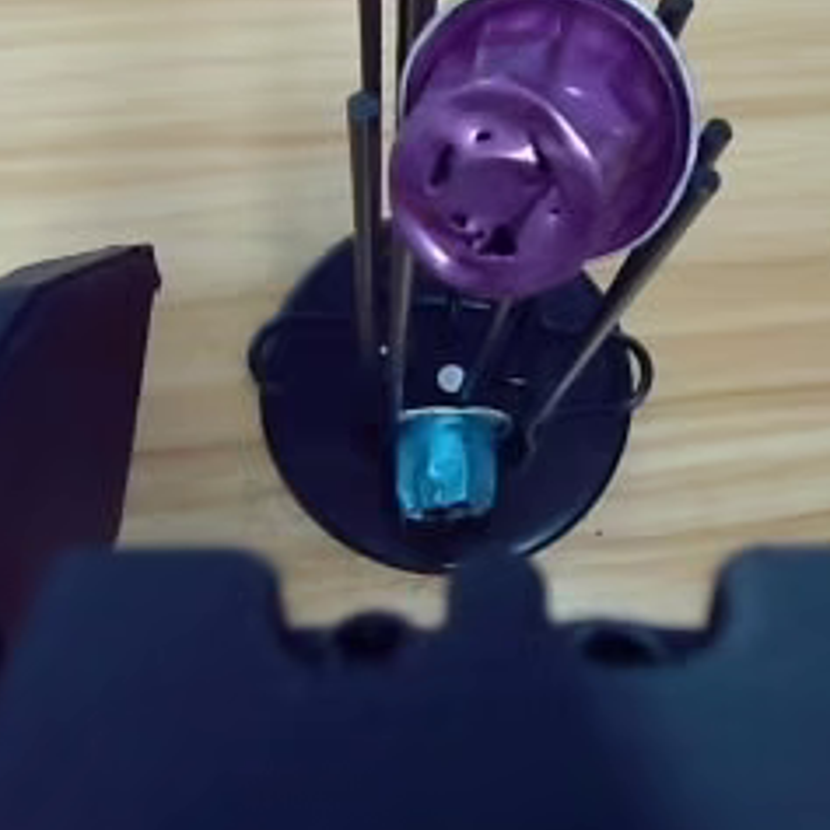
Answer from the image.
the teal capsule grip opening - 2.4 centimetres
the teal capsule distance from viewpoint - 23.6 centimetres
